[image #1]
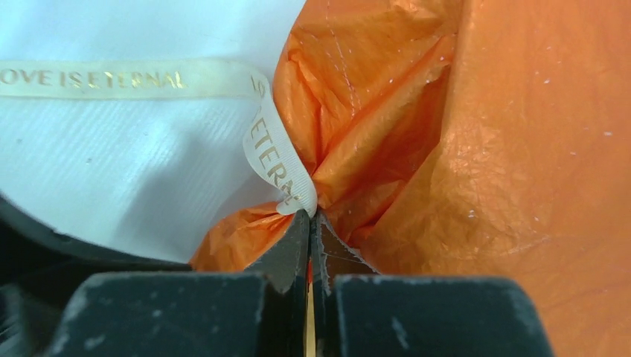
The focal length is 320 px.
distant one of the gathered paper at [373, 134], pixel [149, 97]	pixel [149, 97]
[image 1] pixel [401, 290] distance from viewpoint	0.033 m
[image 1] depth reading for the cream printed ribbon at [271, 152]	0.147 m
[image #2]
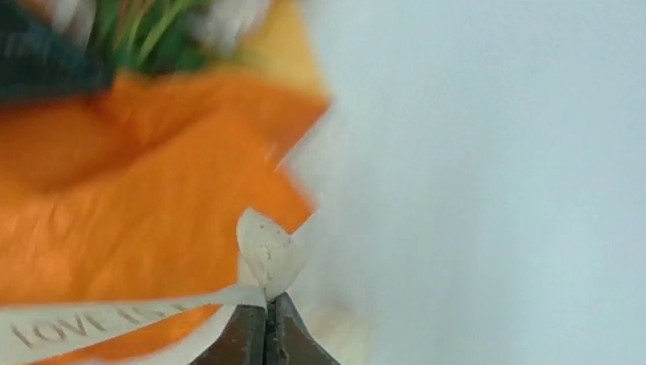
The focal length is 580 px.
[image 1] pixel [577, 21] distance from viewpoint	0.181 m
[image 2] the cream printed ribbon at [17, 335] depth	0.175 m
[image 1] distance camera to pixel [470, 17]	0.154 m
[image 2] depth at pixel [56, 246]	0.206 m
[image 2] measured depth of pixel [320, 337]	0.310 m
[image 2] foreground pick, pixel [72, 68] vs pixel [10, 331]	pixel [10, 331]
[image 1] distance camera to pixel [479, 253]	0.165 m
